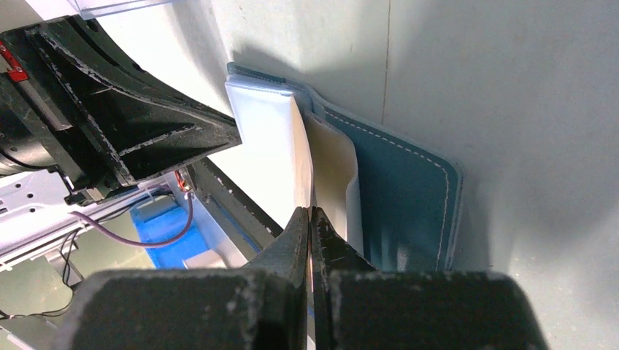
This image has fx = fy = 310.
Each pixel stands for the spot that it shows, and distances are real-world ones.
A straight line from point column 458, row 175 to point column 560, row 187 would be 2.6 cm long.
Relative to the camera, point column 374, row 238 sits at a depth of 14.4 cm.
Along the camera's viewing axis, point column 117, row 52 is 19.4 cm out.
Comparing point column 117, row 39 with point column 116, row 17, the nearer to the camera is point column 116, row 17.
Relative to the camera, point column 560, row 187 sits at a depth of 7.6 cm.
